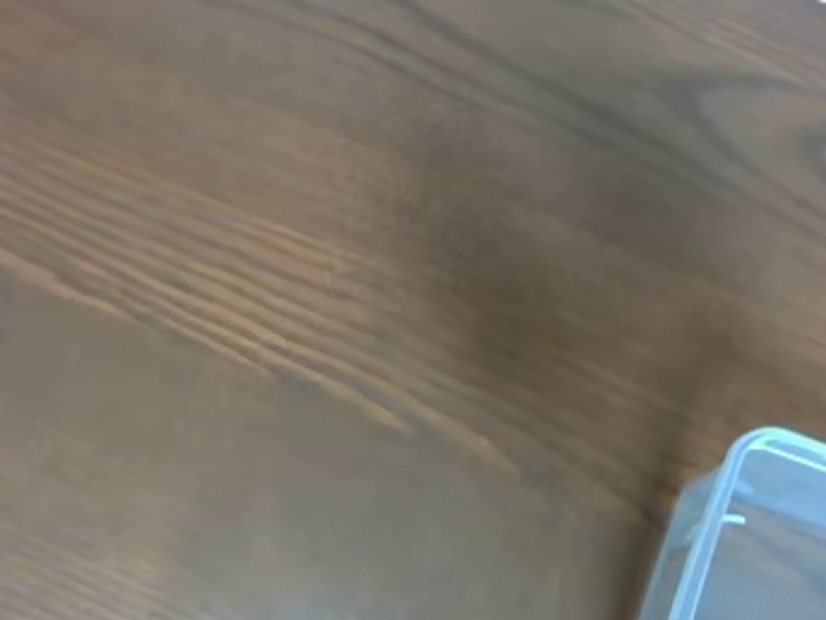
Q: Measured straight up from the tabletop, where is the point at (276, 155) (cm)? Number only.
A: 0.0
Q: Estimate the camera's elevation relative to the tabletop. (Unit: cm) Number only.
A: 39.7
